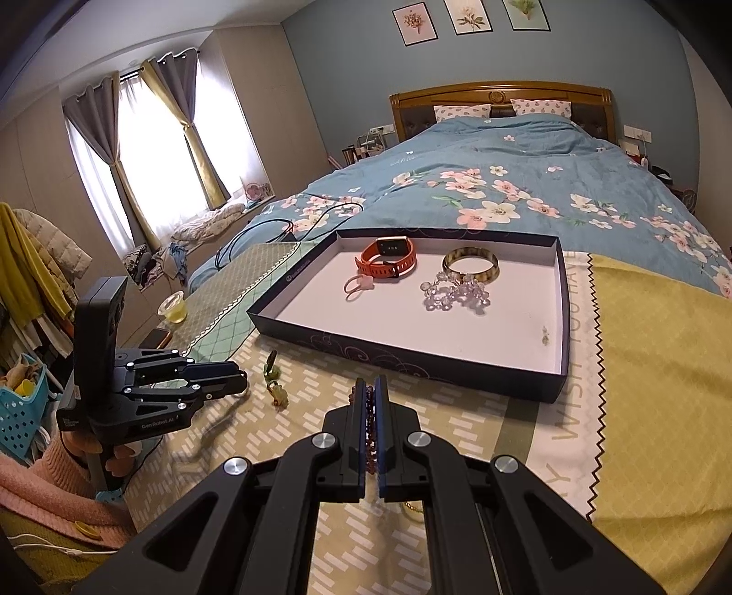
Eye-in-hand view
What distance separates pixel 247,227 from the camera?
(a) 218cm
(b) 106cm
b
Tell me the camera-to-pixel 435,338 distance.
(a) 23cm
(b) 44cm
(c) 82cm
a
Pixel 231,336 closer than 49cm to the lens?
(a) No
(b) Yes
b
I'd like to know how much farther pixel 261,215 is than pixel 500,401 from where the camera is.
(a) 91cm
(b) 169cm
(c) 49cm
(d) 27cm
a
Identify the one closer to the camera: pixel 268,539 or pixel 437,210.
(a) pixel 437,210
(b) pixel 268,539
b
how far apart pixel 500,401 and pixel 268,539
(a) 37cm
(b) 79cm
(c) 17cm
c
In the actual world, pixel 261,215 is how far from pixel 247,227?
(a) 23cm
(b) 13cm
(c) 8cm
c
